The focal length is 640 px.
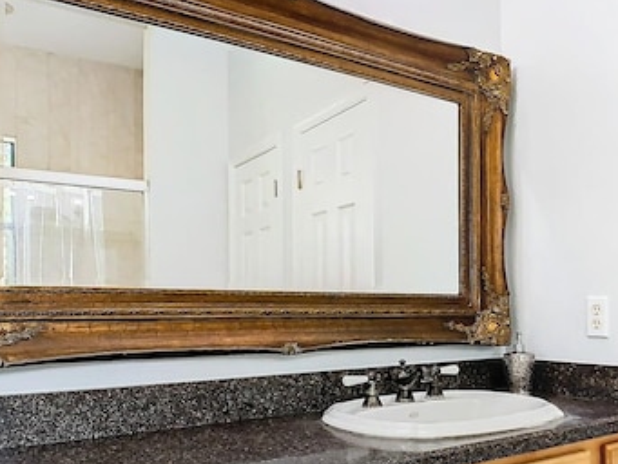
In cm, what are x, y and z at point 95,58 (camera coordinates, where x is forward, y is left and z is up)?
(145, 43, 35)

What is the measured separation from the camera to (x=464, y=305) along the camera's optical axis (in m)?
1.85

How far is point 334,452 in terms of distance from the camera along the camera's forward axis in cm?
112

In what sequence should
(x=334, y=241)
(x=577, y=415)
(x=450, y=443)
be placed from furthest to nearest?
1. (x=334, y=241)
2. (x=577, y=415)
3. (x=450, y=443)

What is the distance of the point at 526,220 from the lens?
6.33ft

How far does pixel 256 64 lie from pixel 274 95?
0.27 ft

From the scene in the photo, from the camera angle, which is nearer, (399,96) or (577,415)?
(577,415)

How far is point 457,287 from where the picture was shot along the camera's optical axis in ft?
6.09

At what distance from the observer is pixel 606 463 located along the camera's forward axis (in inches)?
53.1

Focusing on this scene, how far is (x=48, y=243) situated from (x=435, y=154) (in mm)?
1069

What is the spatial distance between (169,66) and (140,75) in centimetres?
7

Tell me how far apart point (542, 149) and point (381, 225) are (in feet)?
1.86

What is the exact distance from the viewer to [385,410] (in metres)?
1.48

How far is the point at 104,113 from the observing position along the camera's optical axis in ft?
4.75

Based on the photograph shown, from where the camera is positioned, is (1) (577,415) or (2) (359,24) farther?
(2) (359,24)

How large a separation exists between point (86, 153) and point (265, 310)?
513 mm

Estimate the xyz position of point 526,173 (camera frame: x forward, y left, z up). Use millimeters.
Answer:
(1943, -678, 184)

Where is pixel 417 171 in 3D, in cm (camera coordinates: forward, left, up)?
(187, -32, 17)

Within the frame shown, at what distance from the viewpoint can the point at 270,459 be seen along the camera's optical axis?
3.53 ft

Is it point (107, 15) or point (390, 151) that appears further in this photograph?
point (390, 151)

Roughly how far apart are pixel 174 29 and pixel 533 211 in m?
1.11

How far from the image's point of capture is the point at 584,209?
1732mm

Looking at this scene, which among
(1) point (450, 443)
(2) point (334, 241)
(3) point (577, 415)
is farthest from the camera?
(2) point (334, 241)
